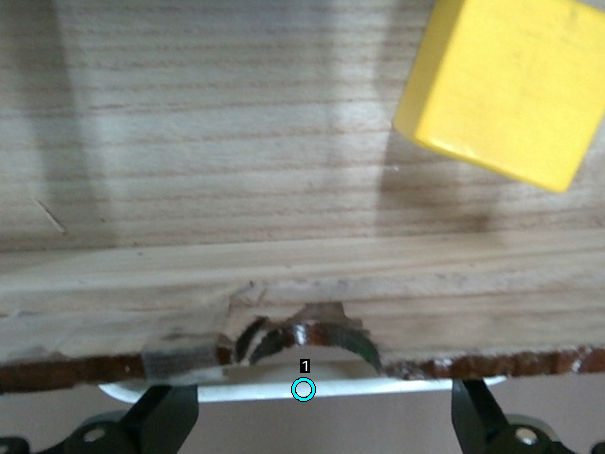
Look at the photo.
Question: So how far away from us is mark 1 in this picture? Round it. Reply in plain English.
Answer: Depth: 7 inches.

